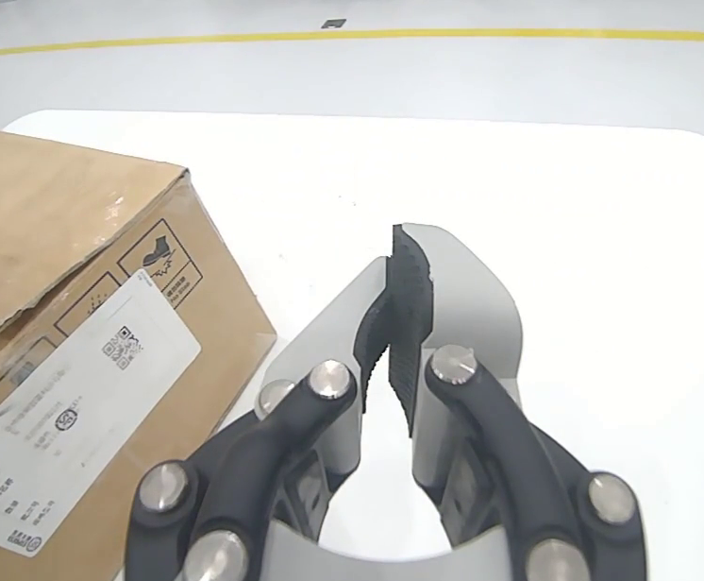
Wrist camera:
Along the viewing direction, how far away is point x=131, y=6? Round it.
296 cm

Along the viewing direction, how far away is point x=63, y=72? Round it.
245 cm

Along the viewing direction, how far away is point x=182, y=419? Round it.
30 cm

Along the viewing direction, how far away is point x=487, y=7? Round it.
211 cm

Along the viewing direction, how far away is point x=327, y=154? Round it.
51 cm

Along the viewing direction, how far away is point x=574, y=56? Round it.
171 cm

